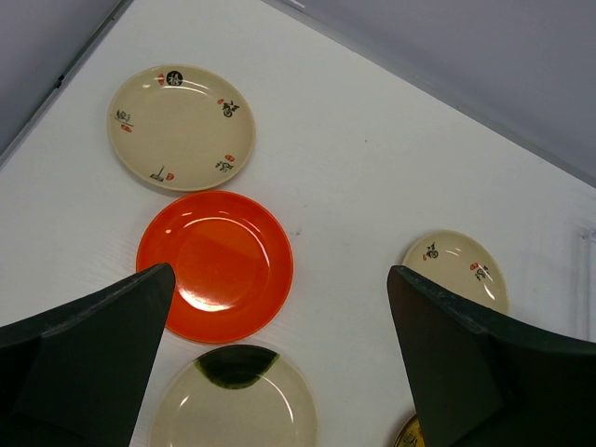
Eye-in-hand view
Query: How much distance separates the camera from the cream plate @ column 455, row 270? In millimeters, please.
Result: 449 millimeters
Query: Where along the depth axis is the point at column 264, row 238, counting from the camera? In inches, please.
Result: 15.2 inches
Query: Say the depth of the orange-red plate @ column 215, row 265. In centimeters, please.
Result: 36.8 centimeters
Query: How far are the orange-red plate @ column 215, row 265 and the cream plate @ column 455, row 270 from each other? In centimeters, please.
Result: 29.1 centimeters
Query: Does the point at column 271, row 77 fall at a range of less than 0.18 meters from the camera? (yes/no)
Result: no
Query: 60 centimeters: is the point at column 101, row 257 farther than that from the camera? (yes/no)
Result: no
